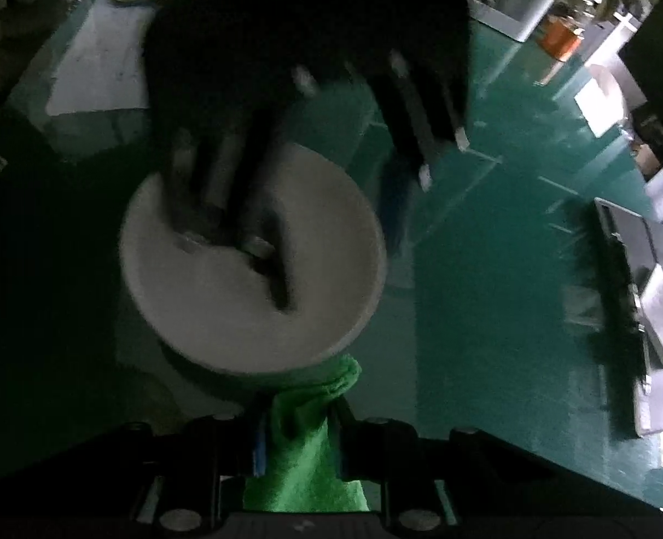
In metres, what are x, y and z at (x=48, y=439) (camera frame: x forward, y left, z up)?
(0.149, 0.137, -0.080)

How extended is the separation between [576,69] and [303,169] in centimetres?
56.0

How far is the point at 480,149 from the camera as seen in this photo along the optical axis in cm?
31.0

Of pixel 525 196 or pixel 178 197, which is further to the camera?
pixel 525 196

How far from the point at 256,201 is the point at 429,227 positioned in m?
0.154

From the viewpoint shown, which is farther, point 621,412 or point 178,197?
point 621,412

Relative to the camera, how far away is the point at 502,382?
0.754 ft

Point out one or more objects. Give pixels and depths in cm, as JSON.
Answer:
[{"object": "green cloth", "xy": [304, 460], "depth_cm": 11.9}]

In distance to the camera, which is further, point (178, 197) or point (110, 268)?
point (110, 268)

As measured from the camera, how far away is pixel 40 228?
7.44 inches

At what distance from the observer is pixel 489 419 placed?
0.713 ft

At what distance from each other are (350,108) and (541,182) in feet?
0.586

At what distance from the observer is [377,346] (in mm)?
216

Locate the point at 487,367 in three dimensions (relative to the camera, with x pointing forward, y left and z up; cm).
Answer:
(23.1, -9.6, -5.8)

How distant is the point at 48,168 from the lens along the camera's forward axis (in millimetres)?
204

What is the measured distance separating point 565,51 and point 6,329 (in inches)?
26.78

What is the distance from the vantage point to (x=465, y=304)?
9.60 inches

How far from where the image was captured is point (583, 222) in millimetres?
319
